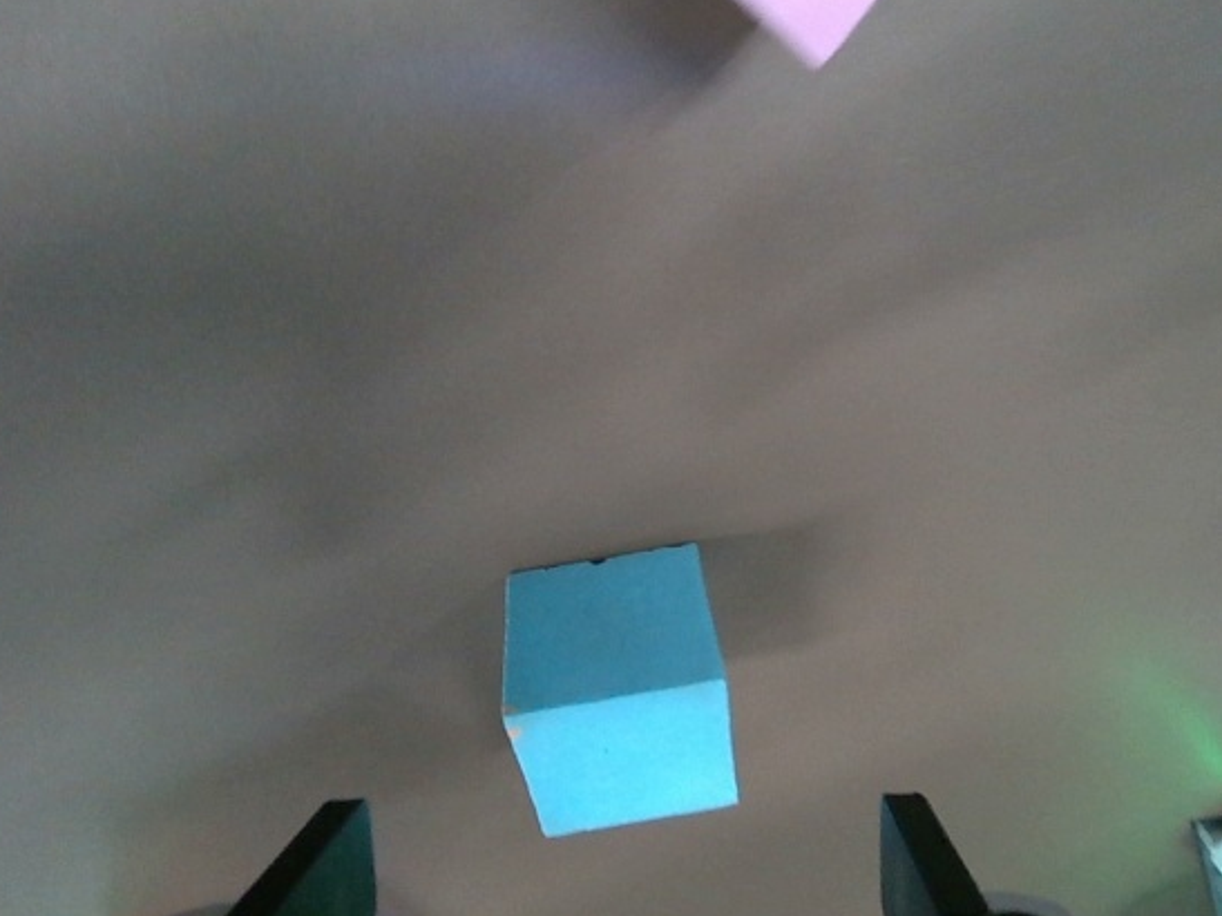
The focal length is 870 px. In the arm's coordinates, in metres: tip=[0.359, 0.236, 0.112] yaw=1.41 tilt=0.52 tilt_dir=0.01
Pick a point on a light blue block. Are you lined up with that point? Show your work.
Light blue block: pixel (622, 691)
Where the gripper would land: (606, 466)
Gap right in the image ≈ 0.000 m
Gap up in the image ≈ -0.036 m
Image right, in the arm's axes = (cos(yaw), sin(yaw)) = (cos(1.41), sin(1.41)) = (0.160, 0.987)
Image up, in the arm's axes = (-sin(yaw), cos(yaw)) = (-0.987, 0.160)
Move = gap right · image right + gap up · image up = 0.000 · (0.160, 0.987) + (-0.036) · (-0.987, 0.160) = (0.036, -0.006) m
Target = tip + move = (0.359, 0.236) + (0.036, -0.006) = (0.395, 0.230) m
Length of the move = √(0.036² + (-0.006)²) = 0.036 m
Lined up (within 0.02 m)? 0.036 ≥ 0.02, so no
